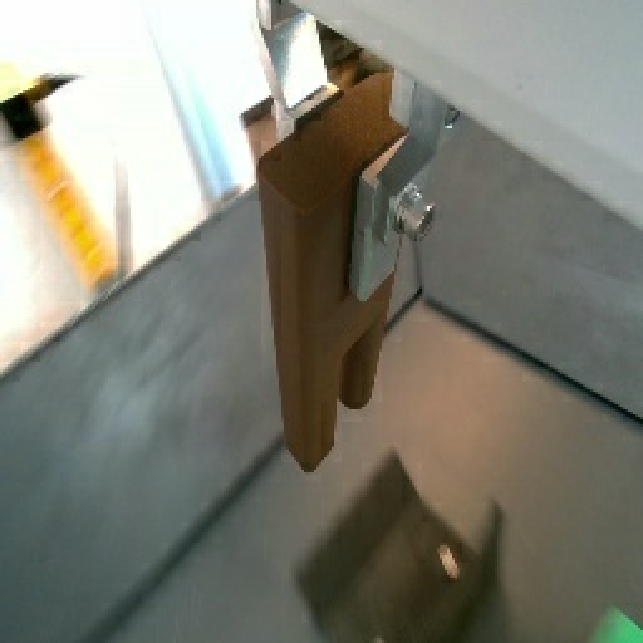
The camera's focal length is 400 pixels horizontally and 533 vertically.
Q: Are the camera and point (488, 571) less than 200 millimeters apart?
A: No.
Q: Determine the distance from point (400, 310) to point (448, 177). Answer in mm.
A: ~140 millimeters.
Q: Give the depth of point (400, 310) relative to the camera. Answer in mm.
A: ~513 millimeters.
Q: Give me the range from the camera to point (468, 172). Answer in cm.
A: ~48.0 centimeters.
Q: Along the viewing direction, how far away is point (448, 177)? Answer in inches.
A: ~19.7 inches.
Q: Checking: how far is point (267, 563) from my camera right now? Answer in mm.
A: ~361 millimeters.
